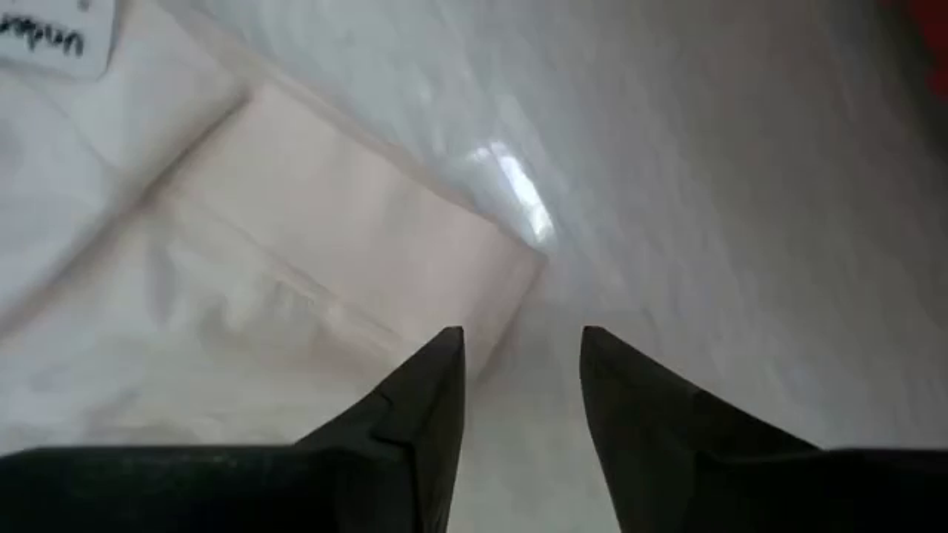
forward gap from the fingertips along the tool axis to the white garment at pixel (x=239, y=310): 2 cm
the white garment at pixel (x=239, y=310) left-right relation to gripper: Left
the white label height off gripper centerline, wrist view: Up by 7 cm
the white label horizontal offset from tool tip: Left by 13 cm
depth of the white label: 14 cm
